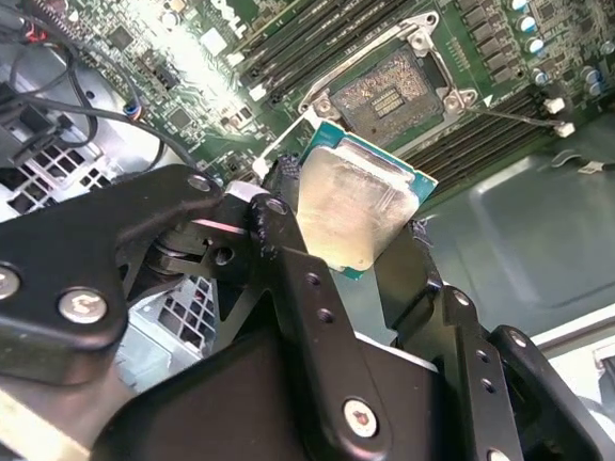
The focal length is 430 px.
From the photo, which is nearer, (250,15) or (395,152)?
(250,15)

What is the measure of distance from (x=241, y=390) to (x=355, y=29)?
0.24 metres

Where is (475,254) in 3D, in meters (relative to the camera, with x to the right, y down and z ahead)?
(0.107, 0.015, 0.265)

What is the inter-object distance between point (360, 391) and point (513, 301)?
0.19m

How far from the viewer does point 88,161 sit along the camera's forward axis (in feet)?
1.05

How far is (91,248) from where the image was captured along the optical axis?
71mm

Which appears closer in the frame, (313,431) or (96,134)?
(313,431)

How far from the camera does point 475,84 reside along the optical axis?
27.2 cm

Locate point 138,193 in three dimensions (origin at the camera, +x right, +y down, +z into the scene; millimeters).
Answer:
(-36, -8, 91)

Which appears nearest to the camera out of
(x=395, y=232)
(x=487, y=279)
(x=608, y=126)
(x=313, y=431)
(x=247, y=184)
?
(x=313, y=431)

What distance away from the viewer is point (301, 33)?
0.846 ft

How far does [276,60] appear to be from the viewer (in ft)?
0.88

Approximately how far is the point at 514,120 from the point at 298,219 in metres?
0.21

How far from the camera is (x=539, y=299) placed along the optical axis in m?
0.21

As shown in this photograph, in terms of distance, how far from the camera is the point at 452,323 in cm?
10.5

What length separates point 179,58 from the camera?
0.891ft

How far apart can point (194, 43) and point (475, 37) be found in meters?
0.17

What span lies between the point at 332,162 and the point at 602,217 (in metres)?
0.18

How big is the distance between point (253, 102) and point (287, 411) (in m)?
0.25

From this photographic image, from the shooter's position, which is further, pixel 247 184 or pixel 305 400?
pixel 247 184

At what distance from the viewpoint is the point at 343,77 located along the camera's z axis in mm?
271

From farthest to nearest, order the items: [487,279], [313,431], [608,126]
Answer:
[608,126], [487,279], [313,431]

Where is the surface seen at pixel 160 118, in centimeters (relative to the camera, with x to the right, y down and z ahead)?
(-10.1, -7.7, 29.5)
